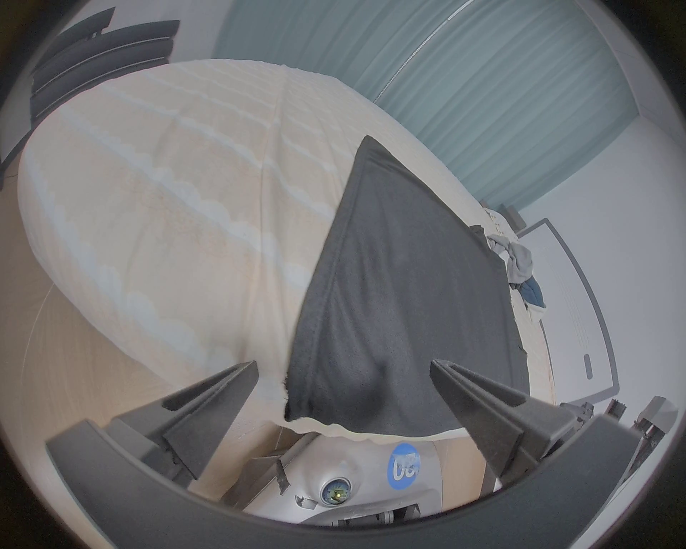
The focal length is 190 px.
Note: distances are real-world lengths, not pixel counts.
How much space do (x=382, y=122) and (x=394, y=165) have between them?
48.4cm

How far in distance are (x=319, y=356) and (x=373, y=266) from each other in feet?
0.294

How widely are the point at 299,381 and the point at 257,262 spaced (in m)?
0.077

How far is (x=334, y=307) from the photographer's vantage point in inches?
4.96

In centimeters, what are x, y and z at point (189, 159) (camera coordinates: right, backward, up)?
(-12.6, -11.0, 9.5)

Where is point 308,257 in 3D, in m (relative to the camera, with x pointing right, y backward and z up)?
(-0.025, -0.138, 0.013)

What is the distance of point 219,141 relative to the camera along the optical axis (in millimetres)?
135

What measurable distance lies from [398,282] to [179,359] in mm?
176

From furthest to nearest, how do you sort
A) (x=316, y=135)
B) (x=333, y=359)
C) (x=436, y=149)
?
1. (x=436, y=149)
2. (x=316, y=135)
3. (x=333, y=359)

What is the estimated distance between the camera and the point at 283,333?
0.340 feet

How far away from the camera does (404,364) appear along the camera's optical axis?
0.138 m

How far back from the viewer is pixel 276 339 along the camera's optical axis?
101mm

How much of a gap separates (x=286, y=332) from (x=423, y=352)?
4.83 inches

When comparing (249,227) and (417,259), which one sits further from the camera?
(417,259)

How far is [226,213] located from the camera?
114 mm

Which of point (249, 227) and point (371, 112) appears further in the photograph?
point (371, 112)

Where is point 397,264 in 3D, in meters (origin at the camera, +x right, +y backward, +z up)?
(0.056, -0.183, 0.010)

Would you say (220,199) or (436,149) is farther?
(436,149)

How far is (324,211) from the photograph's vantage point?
0.171 m

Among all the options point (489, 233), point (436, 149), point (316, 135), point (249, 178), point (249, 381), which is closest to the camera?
point (249, 381)

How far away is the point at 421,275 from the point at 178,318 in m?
0.218

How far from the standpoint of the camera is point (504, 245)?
604mm

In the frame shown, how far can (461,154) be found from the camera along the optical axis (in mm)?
1222
